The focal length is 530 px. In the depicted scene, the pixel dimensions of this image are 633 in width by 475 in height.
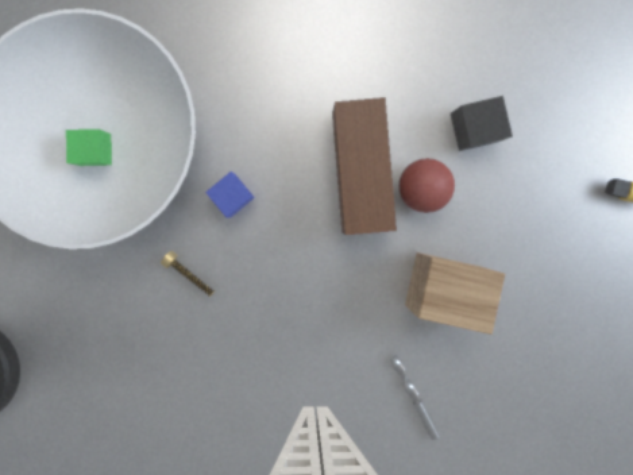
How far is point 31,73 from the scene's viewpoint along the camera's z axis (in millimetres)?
433

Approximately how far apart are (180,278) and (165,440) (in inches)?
5.69

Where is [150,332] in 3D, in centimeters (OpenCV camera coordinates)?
(-14.8, 8.5, 47.1)

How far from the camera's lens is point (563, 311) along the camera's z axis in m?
0.477

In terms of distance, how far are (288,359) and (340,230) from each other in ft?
0.406

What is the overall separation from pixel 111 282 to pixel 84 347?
6.3 centimetres

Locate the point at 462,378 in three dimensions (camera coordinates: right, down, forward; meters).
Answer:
(0.127, 0.123, 0.478)

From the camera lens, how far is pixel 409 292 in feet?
1.526

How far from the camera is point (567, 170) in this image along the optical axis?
1.546 feet

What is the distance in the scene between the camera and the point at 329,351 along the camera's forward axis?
1.558 feet

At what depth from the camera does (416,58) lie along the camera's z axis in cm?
46.5

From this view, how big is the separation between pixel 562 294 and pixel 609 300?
0.041 m

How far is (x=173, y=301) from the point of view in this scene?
1.544 ft

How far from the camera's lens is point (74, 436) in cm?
47.4

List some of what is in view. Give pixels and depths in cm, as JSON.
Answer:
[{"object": "ball", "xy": [427, 185], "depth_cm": 42.4}, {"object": "block", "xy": [363, 166], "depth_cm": 42.0}, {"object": "bowl", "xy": [76, 92], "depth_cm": 45.5}, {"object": "bolt", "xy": [185, 273], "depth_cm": 46.0}]
